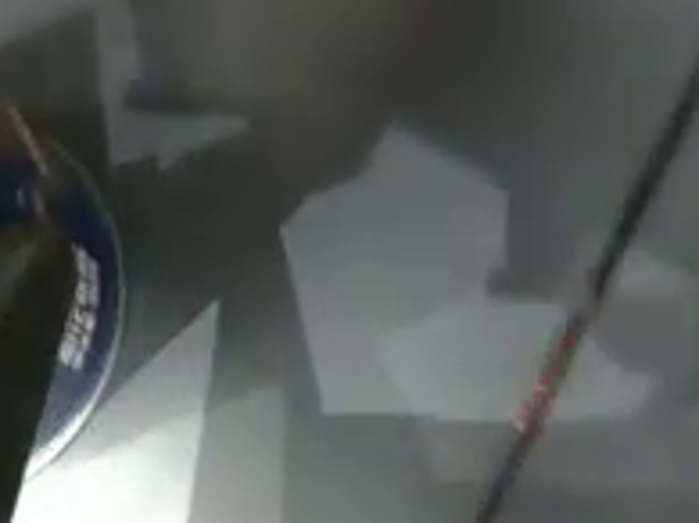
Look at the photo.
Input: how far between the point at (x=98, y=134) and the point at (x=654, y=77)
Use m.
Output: roughly 0.106 metres
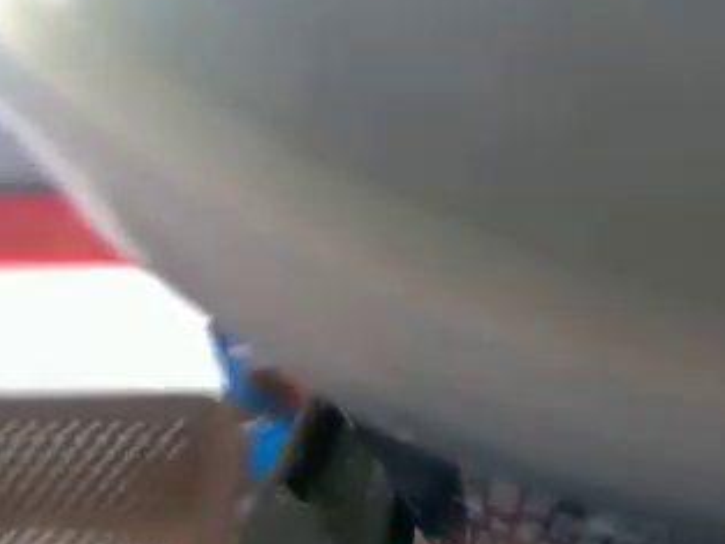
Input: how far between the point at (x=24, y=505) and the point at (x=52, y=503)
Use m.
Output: roughly 0.018 metres
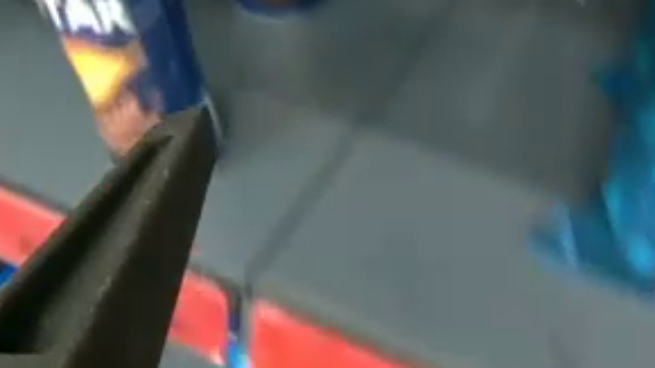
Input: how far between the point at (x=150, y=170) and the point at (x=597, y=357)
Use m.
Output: roughly 0.292 metres
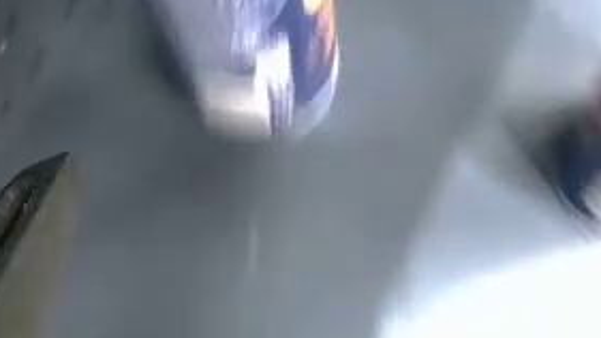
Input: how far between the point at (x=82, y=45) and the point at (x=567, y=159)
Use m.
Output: roughly 0.203 metres
